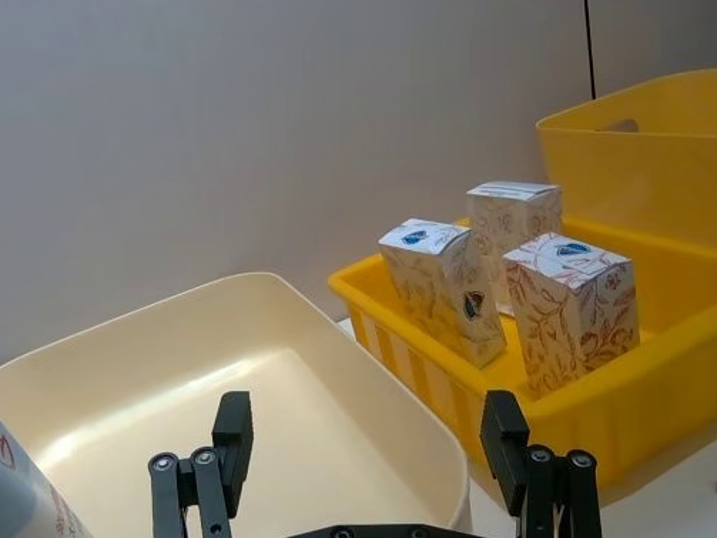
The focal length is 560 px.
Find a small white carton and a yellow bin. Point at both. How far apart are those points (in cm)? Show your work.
Small white carton: pixel (431, 257), depth: about 34.8 cm
Yellow bin: pixel (662, 157), depth: about 40.2 cm
Offset in the image plane: about 19.1 cm
Depth offset = 40.2 - 34.8 = 5.4 cm
Total distance = sqrt(offset in the image plane^2 + depth offset^2) = sqrt(19.1^2 + 5.4^2) = 19.8 cm
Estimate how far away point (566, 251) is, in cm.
29.0
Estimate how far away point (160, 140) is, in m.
0.426
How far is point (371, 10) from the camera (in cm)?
45.8
